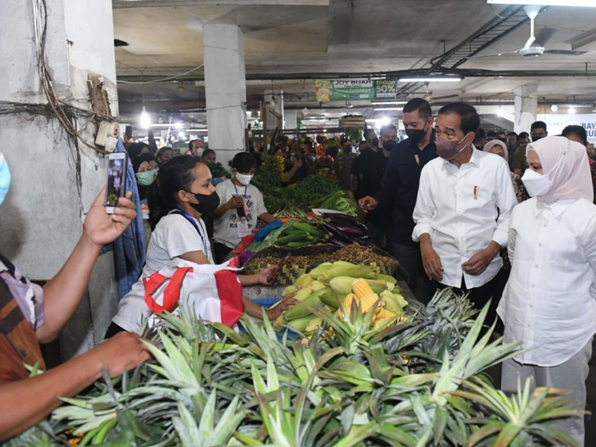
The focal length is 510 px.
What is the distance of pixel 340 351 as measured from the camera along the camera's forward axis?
1.47m

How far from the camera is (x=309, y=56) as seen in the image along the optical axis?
539 inches

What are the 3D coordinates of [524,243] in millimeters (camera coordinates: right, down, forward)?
(1186, 105, 2643)

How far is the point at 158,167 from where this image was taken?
819 cm

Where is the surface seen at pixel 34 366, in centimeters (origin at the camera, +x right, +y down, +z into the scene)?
(-72, 39, 137)

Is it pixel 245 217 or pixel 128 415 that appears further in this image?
pixel 245 217

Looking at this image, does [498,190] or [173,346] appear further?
[498,190]

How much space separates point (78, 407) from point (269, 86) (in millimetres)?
18417

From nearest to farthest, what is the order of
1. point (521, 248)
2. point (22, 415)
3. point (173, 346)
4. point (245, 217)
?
point (22, 415) → point (173, 346) → point (521, 248) → point (245, 217)

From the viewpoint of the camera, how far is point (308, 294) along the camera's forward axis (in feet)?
8.76

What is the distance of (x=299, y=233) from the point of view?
400 centimetres

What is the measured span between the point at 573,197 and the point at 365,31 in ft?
30.4

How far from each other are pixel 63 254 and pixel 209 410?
7.58ft

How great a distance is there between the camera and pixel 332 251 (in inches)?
148

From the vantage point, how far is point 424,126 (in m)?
3.97

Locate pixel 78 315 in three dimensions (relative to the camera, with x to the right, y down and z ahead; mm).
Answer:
(-1383, 578, 3188)

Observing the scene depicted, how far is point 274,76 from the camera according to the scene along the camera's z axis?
14109 millimetres

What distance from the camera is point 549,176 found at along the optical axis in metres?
2.50

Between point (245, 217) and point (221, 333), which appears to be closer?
point (221, 333)

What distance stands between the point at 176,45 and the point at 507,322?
9.14 meters

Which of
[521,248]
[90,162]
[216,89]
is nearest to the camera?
[521,248]

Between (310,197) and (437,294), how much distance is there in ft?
14.6

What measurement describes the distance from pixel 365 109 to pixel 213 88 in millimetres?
21513
